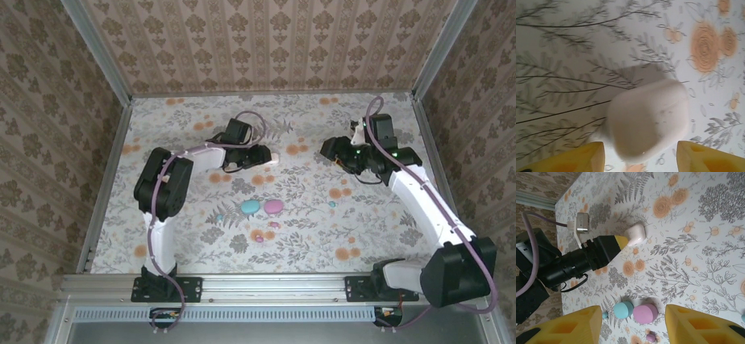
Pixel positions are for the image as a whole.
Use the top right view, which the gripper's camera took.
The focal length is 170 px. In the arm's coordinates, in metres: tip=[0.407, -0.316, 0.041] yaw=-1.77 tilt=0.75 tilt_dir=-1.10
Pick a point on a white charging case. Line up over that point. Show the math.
White charging case: at (647, 119)
Spot straight below the gripper: (637, 147)
Error right in the picture ≈ 0.005 m
Error up in the picture ≈ 0.015 m
Picture right, in the arm's axes = (cos(yaw), sin(yaw)) = (cos(-1.77), sin(-1.77)) = (-0.198, -0.980)
Picture up, in the arm's axes = (-sin(yaw), cos(yaw)) = (0.980, -0.198)
Move = error right × picture right + error up × picture up = 0.005 × (-0.198, -0.980) + 0.015 × (0.980, -0.198) = (0.014, -0.008) m
New position = tip + move = (0.407, -0.316) + (0.014, -0.008) = (0.421, -0.324) m
Length of the move = √(0.014² + (-0.008)²) = 0.016 m
Lined up before the move (within 0.02 m)? 0.016 < 0.02, so yes
